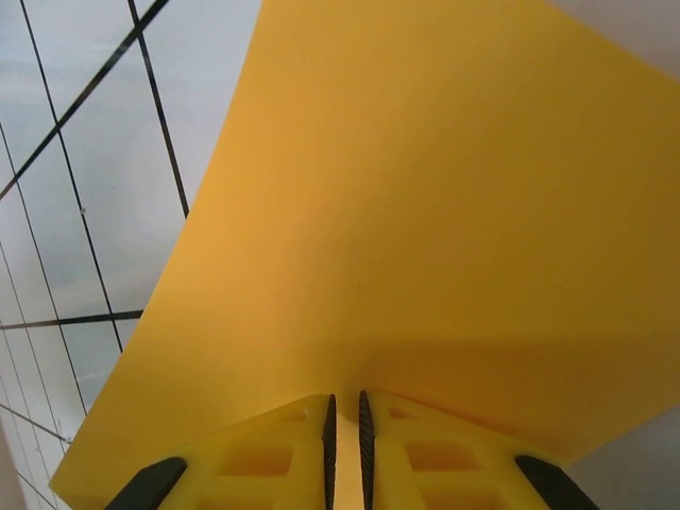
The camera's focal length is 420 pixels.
Query: how far in front of the tool tip is the paper @ (425, 191), along the approach
Result: 0.5 centimetres.
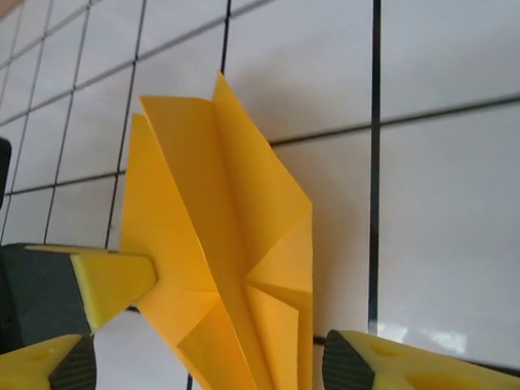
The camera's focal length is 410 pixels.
Query: how far in front of the tool tip is the paper plane, along the approach
a: 7.7 centimetres
b: 11.3 centimetres
Result: a
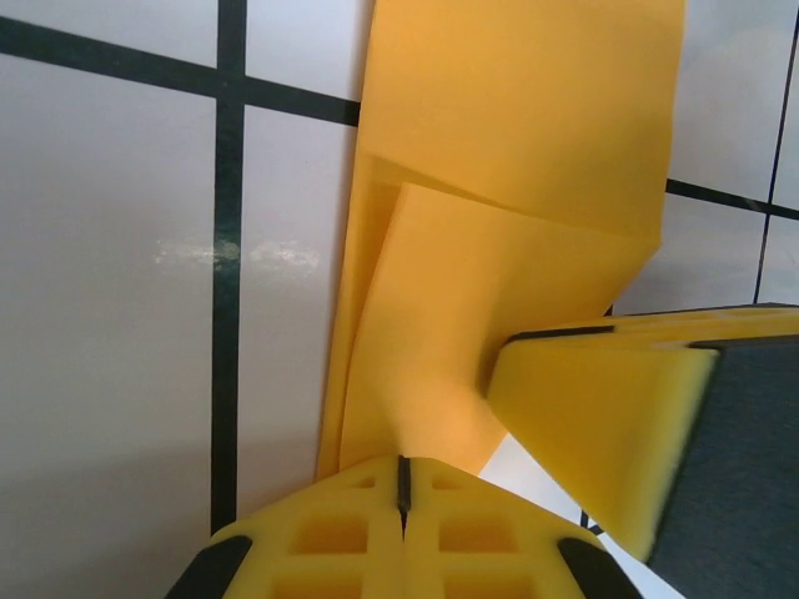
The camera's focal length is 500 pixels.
Query: how far in front of the tool tip is the sheet @ (524, 151), along the approach
a: 7.4 centimetres
b: 3.8 centimetres
Result: b
